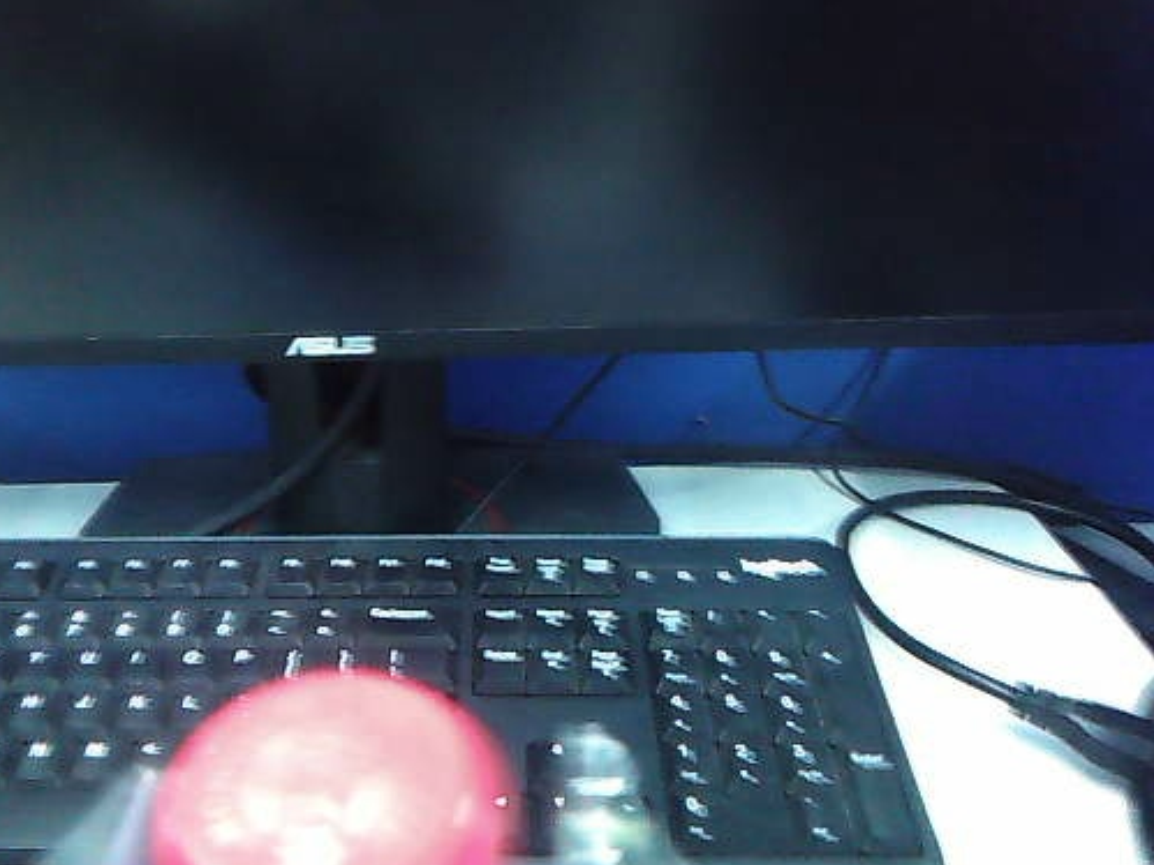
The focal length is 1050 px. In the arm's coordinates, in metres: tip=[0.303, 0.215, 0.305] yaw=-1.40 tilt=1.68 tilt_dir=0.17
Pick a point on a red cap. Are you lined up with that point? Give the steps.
Red cap: pixel (338, 794)
Where the gripper would land if lowered vertically: (368, 771)
Error right in the image ≈ -0.002 m
Error up in the image ≈ -0.003 m
Image right, in the arm's axes = (cos(yaw), sin(yaw)) = (cos(-1.40), sin(-1.40)) = (0.170, -0.985)
Image up, in the arm's axes = (-sin(yaw), cos(yaw)) = (0.985, 0.170)
Move = error right * image right + error up * image up = -0.002 * (0.170, -0.985) + (-0.003) * (0.985, 0.170) = (-0.003, 0.001) m
New position = tip + move = (0.303, 0.215) + (-0.003, 0.001) = (0.300, 0.216) m
Distance to move = sqrt((-0.003)^2 + 0.001^2) = 0.003 m
Lined up (within 0.02 m)? 0.003 < 0.02, so yes
